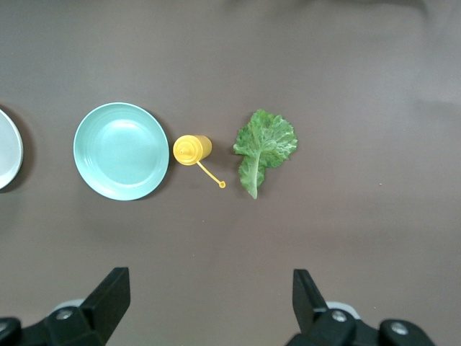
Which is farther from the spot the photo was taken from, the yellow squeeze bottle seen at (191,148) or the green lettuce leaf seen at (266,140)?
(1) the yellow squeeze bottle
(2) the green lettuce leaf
2
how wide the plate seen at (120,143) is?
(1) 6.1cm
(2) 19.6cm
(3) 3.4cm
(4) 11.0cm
2
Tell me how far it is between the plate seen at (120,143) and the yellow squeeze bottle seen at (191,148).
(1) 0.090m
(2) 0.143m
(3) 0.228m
3
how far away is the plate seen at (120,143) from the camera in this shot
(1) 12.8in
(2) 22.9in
2
